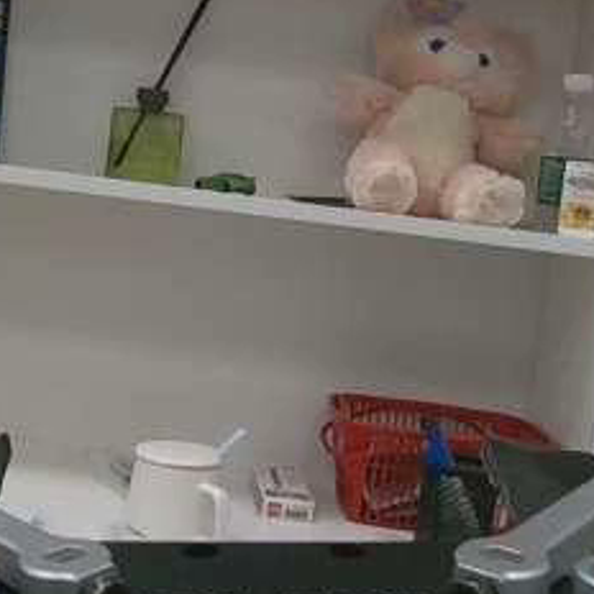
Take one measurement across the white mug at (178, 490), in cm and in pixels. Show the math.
True size ≈ 9.0 cm
Edge pixels: (129, 490), (224, 490)
Size in the image = 224 − 129 = 95 px
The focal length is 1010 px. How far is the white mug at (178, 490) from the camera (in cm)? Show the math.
Depth = focal length × true size ÷ size in the image = 1010 × 9.0 ÷ 95 = 95.7 cm
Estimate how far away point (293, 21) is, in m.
1.245
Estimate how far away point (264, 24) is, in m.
1.247
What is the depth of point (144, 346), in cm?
126.6
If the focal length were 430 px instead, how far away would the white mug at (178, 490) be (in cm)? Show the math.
Depth = focal length × true size ÷ size in the image = 430 × 9.0 ÷ 95 = 40.7 cm
